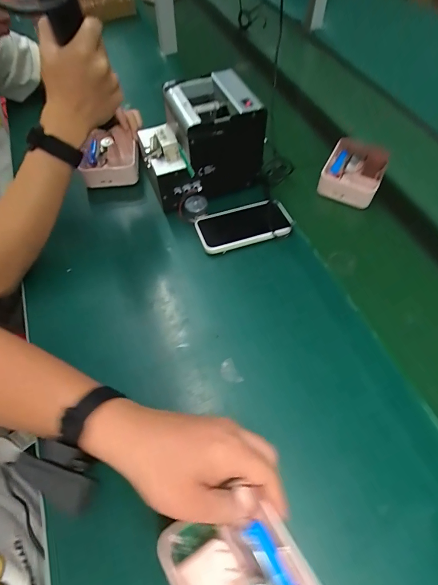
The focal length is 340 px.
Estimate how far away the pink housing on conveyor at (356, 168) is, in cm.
61.4
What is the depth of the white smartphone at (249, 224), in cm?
55.2
